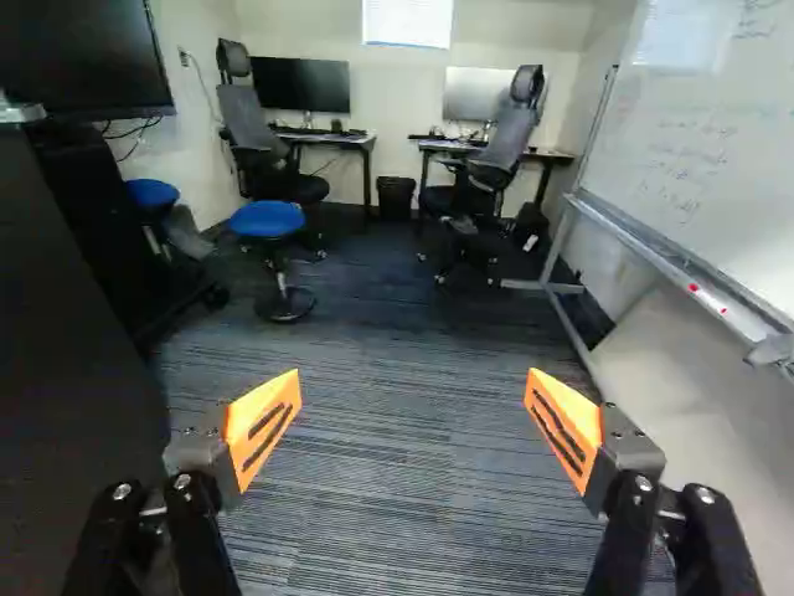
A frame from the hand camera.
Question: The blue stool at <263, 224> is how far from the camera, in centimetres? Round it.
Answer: It's 134 centimetres away.

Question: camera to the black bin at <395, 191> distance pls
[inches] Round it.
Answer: 115 inches.

